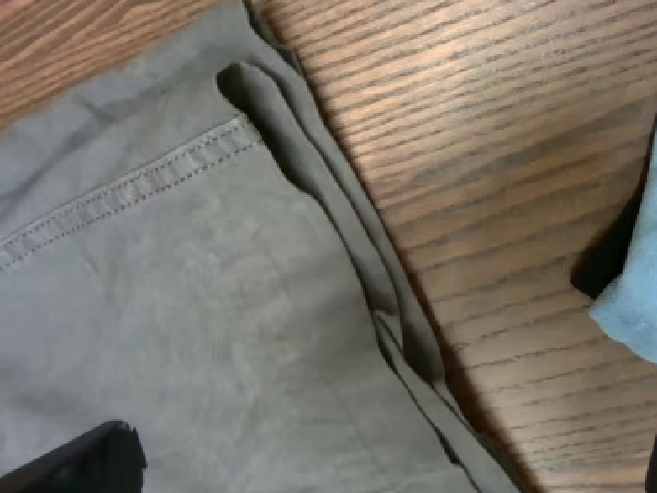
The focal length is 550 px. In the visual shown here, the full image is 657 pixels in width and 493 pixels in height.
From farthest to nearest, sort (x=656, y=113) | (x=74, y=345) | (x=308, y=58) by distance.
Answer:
1. (x=74, y=345)
2. (x=308, y=58)
3. (x=656, y=113)

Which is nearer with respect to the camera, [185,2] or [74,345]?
[185,2]

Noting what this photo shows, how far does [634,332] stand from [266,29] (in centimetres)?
15.4

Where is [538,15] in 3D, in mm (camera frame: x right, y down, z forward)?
(63, -69, 157)

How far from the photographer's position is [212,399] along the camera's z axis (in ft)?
0.761

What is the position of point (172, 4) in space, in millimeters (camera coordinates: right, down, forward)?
(-53, -83, 194)

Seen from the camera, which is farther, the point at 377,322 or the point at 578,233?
the point at 377,322

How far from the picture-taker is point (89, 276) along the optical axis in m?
0.232

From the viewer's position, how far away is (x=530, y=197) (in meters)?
0.171

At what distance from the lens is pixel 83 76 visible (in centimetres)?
21.4

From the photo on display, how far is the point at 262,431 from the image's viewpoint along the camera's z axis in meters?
0.228

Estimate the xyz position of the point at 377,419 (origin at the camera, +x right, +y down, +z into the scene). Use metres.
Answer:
(0.019, 0.067, 0.209)

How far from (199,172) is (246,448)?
0.378 feet

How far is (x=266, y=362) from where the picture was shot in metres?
0.219

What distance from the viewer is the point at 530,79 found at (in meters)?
0.162

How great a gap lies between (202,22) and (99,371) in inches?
5.85

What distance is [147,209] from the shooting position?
0.715 ft

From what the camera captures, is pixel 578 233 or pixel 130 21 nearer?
pixel 578 233

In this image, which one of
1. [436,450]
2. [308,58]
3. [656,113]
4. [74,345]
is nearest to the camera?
[656,113]

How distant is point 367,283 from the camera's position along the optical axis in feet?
0.641

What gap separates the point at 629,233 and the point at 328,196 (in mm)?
101

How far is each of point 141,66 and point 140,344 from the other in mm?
110

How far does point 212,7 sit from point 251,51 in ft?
0.064
